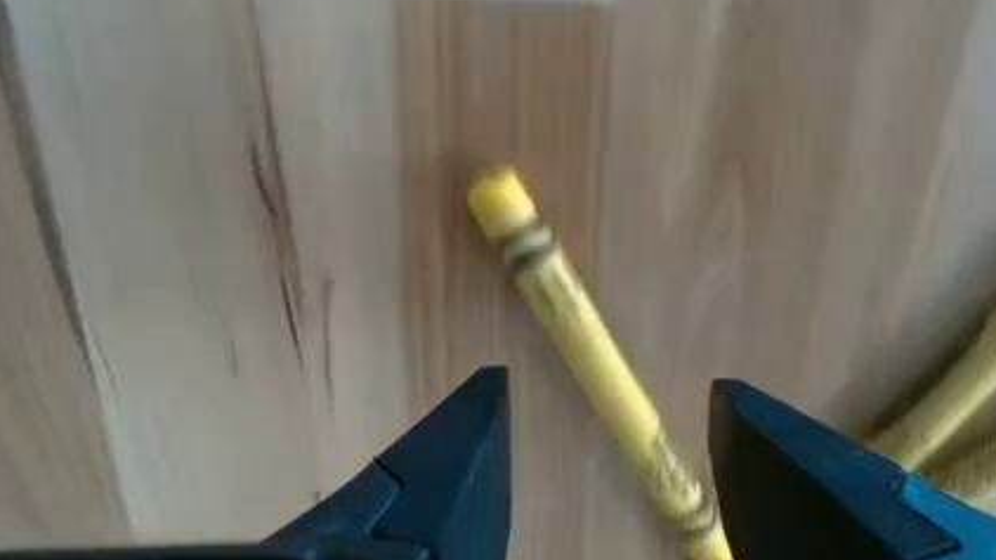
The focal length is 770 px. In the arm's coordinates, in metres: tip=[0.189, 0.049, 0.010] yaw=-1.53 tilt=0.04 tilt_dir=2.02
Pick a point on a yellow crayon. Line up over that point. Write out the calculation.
Yellow crayon: at (581, 343)
Where the gripper would land: (627, 341)
Offset right in the image ≈ -0.008 m
Offset up in the image ≈ 0.001 m
Image right, in the arm's axes = (cos(yaw), sin(yaw)) = (cos(-1.53), sin(-1.53)) = (0.041, -0.999)
Image up, in the arm's axes = (-sin(yaw), cos(yaw)) = (0.999, 0.041)
Move = offset right * image right + offset up * image up = -0.008 * (0.041, -0.999) + 0.001 * (0.999, 0.041) = (0.001, 0.008) m
New position = tip + move = (0.189, 0.049) + (0.001, 0.008) = (0.190, 0.057) m
Length of the move = sqrt(0.001^2 + 0.008^2) = 0.008 m
Lined up before the move (within 0.02 m)? 0.008 < 0.02, so yes
